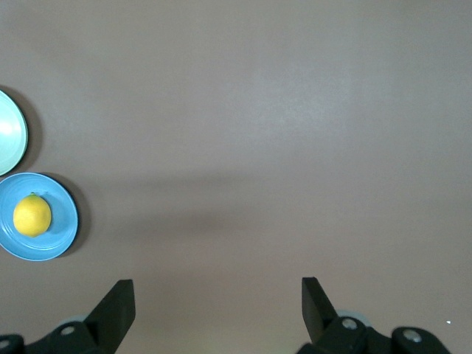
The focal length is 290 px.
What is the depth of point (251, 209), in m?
0.62
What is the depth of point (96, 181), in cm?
62.1
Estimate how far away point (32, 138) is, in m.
0.61
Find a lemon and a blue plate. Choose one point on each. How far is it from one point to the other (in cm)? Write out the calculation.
Lemon: pixel (31, 216), depth ≈ 57.3 cm
Blue plate: pixel (65, 226), depth ≈ 62.1 cm
Offset in the image plane ≈ 4.9 cm
Depth offset = 62.1 − 57.3 = 4.8 cm
Distance = √(offset in the image plane² + depth offset²) = √(4.9² + 4.8²) = 6.9 cm
